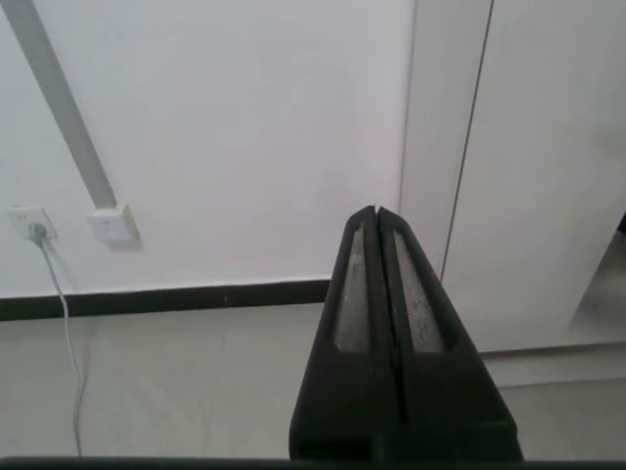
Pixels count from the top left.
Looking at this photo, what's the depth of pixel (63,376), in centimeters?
roughly 80.1 cm
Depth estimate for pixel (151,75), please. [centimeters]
roughly 61.5 cm
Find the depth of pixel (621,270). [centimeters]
roughly 75.3 cm
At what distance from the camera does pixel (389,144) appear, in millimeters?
roughly 685 mm
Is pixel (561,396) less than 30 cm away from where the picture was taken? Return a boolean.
false
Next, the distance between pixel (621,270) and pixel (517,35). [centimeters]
roughly 61.3 cm
